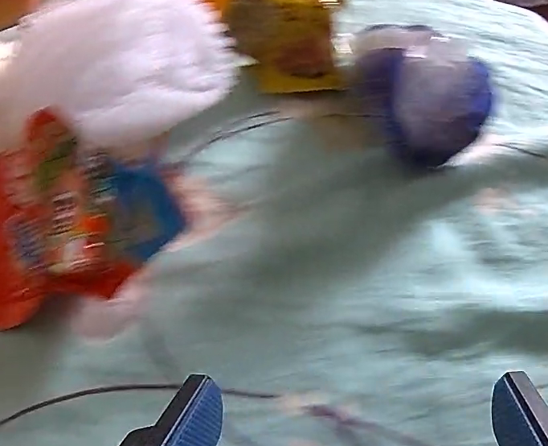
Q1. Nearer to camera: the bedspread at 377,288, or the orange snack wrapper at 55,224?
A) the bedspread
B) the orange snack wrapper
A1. B

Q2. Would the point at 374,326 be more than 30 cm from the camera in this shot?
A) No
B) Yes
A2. A

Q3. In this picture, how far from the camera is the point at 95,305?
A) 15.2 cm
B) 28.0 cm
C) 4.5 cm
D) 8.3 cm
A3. A

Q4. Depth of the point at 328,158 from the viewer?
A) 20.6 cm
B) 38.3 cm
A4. A

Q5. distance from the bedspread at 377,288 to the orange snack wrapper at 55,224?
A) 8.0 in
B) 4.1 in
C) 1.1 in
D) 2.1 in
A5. B

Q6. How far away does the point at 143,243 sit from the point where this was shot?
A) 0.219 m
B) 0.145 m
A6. B

